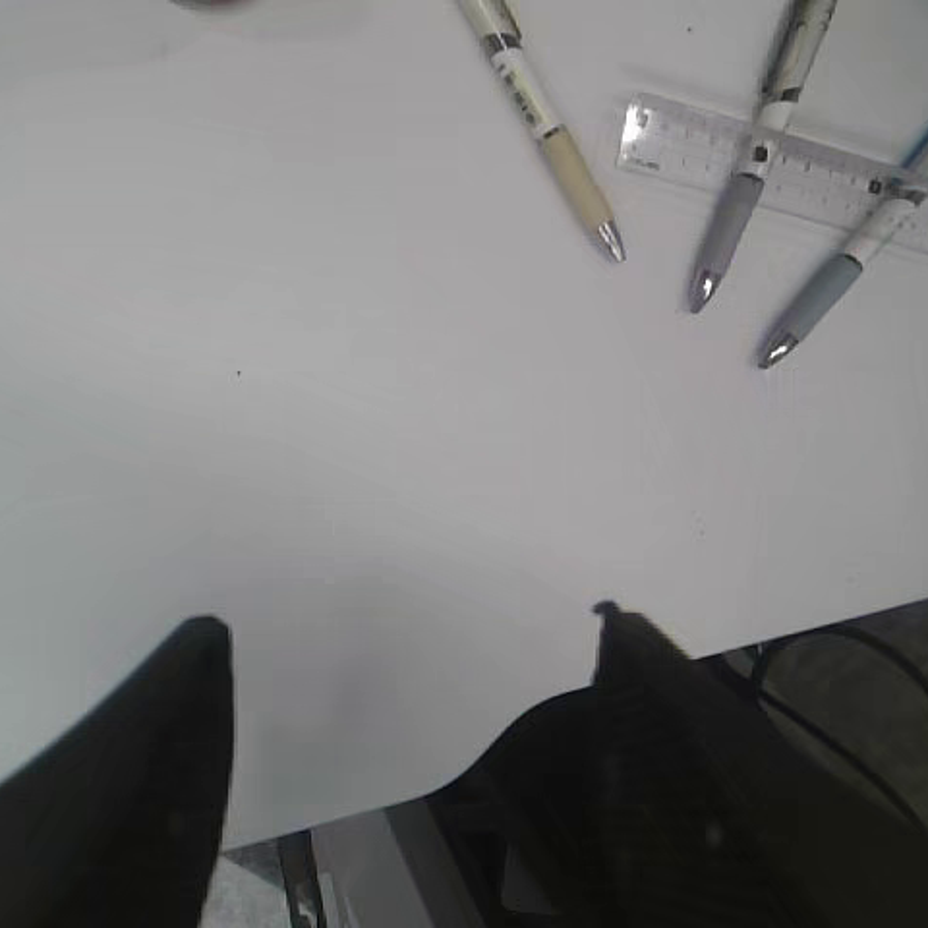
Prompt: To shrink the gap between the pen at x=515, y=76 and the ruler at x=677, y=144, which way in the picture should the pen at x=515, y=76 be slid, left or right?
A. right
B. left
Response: A. right

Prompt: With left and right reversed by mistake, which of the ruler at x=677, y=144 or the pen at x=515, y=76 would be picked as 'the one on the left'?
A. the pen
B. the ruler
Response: B. the ruler

